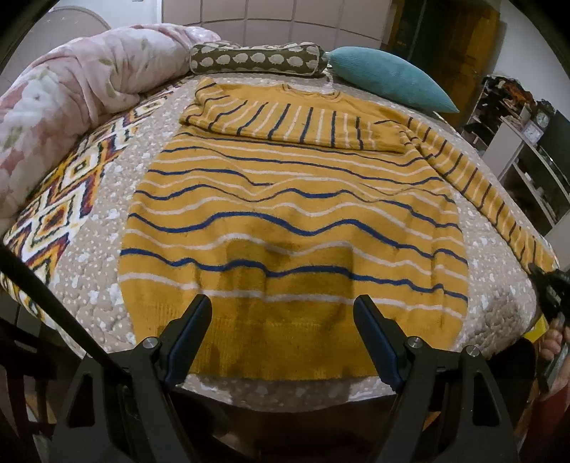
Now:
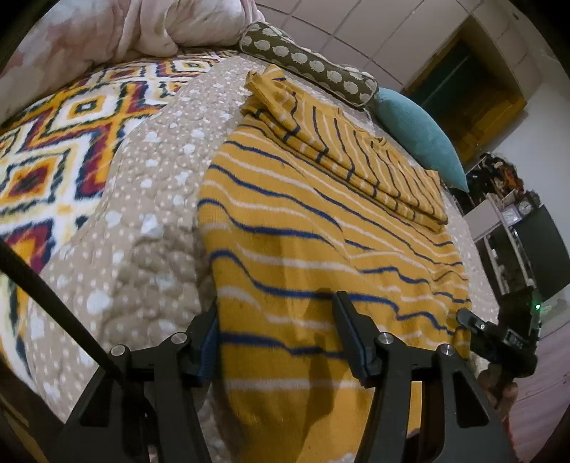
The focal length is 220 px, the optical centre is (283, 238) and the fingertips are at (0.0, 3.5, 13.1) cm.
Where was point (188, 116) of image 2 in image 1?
[141, 146]
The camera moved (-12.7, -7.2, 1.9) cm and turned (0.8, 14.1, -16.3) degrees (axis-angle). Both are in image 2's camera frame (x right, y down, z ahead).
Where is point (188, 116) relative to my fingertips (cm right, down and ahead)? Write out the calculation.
Match in image 1: (141, 146)
Lens distortion: too large to triangulate
Depth ≈ 19.3 cm
Right of the camera ≈ -10.1 cm
Down from the camera ≈ -13.1 cm
Offset = (right, down, depth) - fingertips = (-10.1, -13.1, 19.3) - (0.0, 3.5, 13.1) = (-10.1, -16.6, 6.2) cm
Between the fingers? no
